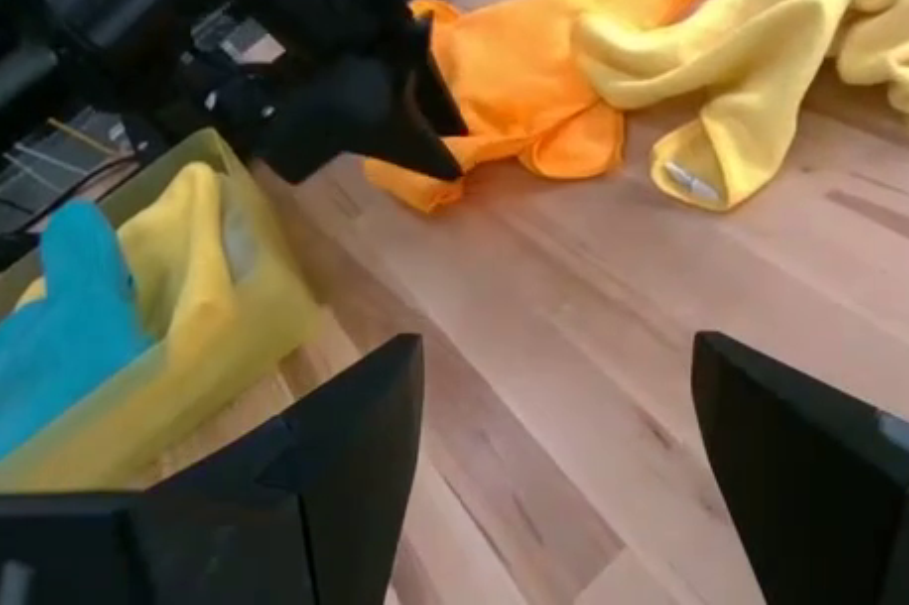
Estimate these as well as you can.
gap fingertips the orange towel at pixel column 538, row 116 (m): 0.311
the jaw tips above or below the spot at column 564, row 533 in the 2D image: above
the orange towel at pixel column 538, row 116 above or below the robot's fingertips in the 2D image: above
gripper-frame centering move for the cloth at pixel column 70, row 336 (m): left: 0.241, down: 0.106
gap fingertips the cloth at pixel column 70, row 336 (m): 0.333
